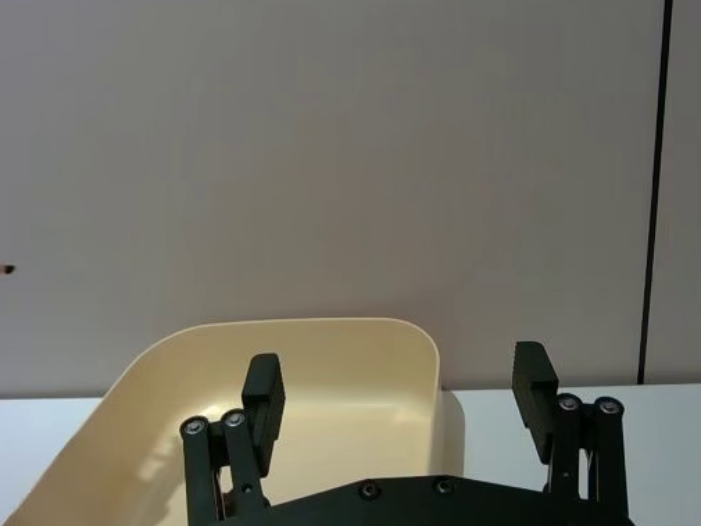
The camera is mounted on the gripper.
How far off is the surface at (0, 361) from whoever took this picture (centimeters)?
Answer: 54.0
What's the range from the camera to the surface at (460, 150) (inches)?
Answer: 12.9
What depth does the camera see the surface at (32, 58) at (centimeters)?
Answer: 34.2
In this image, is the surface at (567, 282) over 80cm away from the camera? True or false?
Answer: False
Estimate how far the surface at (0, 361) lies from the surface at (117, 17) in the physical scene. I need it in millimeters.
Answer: 380
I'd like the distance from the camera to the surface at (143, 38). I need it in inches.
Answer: 12.6
